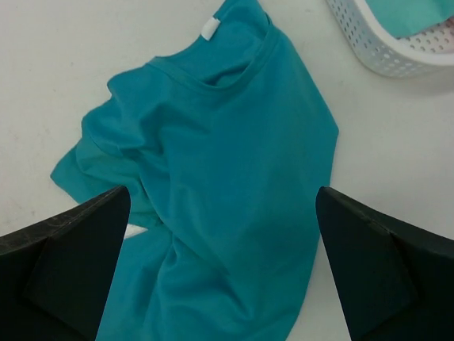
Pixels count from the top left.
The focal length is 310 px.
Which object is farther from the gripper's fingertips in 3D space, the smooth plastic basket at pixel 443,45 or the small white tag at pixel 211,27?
smooth plastic basket
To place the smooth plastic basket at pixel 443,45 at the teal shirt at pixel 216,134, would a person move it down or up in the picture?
down
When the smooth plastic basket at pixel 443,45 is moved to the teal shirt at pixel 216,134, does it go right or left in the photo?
left
